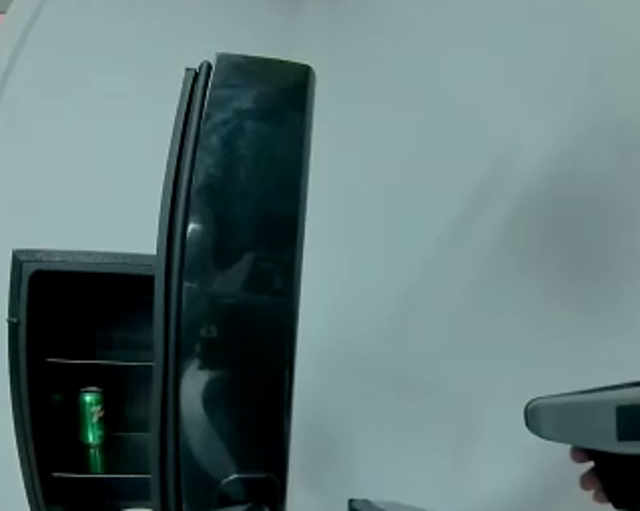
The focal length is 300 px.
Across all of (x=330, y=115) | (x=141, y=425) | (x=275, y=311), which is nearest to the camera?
(x=275, y=311)

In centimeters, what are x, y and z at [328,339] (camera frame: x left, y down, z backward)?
(-2.4, 23.0, -81.4)

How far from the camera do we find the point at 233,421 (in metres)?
0.087

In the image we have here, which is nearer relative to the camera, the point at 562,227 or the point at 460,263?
the point at 562,227

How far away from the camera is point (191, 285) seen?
0.315 feet

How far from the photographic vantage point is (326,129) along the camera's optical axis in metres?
0.980

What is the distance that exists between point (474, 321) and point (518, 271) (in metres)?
0.126

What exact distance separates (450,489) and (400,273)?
1.623 ft

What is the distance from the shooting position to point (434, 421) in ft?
1.814

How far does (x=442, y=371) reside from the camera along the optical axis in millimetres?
573

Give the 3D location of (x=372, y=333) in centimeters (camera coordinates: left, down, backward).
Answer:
(-12.9, 18.7, -71.8)

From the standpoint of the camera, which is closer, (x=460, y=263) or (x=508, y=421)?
(x=508, y=421)

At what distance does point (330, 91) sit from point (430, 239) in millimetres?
638

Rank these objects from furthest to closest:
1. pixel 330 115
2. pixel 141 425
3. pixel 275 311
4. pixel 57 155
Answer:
pixel 330 115, pixel 57 155, pixel 141 425, pixel 275 311

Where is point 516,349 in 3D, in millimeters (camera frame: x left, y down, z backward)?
(-362, 151, -484)

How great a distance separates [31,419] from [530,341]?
84.5 centimetres

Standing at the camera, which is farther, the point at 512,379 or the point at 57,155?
the point at 57,155

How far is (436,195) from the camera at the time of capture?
67.4 cm

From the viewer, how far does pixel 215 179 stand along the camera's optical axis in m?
0.106

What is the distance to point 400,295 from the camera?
2.252ft

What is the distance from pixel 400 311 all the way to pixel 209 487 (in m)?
0.641

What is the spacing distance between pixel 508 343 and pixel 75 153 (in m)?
1.103

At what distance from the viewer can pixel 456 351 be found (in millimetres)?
565
